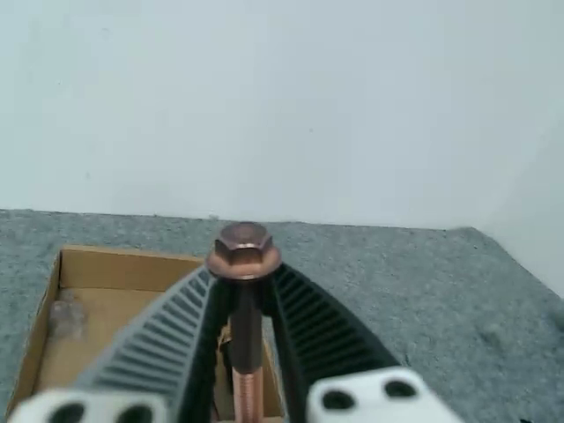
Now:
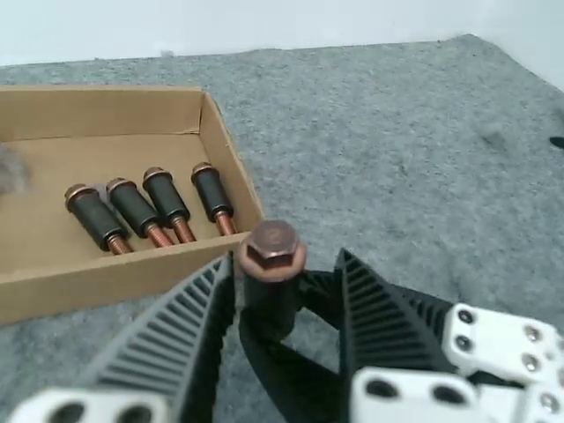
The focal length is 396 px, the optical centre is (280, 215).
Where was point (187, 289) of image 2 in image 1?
on the gripper
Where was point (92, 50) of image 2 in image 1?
[155, 210]
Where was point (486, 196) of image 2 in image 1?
[484, 398]
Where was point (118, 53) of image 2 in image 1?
[175, 214]
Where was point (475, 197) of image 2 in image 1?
[472, 398]
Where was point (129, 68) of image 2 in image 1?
[180, 226]
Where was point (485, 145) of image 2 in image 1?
[483, 342]
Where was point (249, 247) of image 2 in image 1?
moved
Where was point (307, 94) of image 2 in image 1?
[327, 268]
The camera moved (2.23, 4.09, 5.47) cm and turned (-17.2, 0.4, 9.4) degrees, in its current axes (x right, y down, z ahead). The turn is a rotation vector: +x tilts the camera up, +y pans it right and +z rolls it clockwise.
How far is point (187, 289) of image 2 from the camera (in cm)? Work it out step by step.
Same point in image 1: it moves with the camera, so can't triangulate
Depth by eye ≈ 11.0 cm
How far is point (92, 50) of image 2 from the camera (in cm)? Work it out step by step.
Same point in image 1: (155, 210)
Lens distortion: small
Corrected for the turn = (155, 210) rotated by (17.2, -0.4, -9.4) degrees = (137, 110)
Parallax in y = 110 - 50 = 60 px
Pixels from centre = 110 - 215 = -105 px
Depth = (focal length × move down - pixels from centre × move ahead) / parallax = (396 × 4.09 - (-105) × 5.47) / 60 = (1619.64 - (-574.35)) / 60 = 2193.99 / 60 = 36.6 cm
